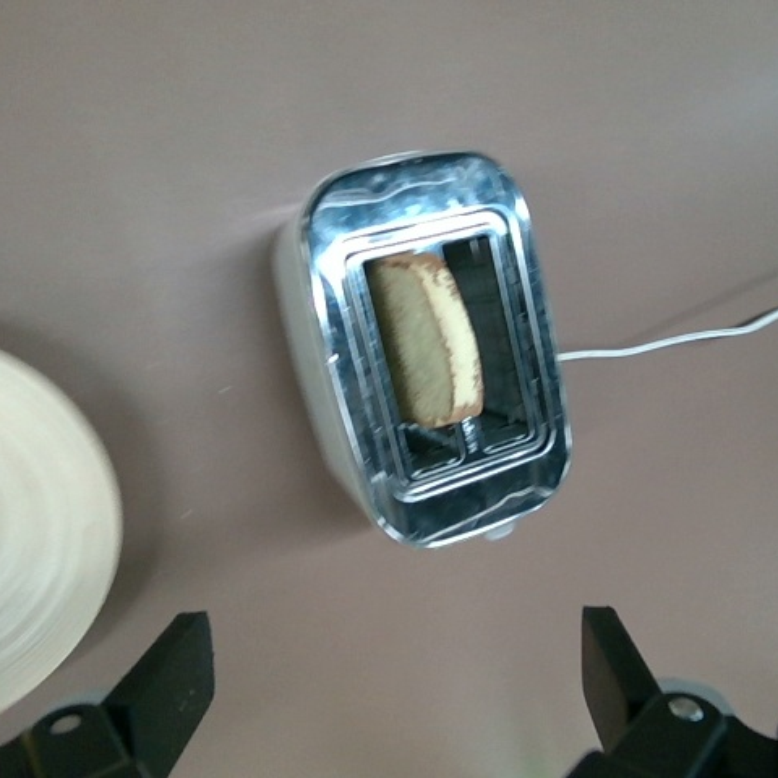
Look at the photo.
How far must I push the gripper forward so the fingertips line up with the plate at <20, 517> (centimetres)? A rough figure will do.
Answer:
About 29 cm.
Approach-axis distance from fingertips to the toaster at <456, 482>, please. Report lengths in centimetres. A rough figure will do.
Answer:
About 24 cm.
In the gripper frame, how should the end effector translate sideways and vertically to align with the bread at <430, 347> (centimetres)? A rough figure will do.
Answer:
Right by 1 cm and up by 6 cm.
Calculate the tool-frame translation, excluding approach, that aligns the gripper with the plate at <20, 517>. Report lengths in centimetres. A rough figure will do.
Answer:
Left by 30 cm and down by 7 cm.
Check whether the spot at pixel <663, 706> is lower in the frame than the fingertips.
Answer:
Yes.
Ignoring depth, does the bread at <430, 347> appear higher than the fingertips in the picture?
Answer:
Yes.
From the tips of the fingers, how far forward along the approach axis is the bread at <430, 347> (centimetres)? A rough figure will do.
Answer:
About 20 cm.
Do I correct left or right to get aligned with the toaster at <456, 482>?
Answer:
Right.
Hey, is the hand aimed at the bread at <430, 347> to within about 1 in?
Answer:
No.
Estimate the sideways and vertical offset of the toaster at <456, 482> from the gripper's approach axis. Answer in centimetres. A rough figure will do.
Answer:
Right by 2 cm and down by 3 cm.
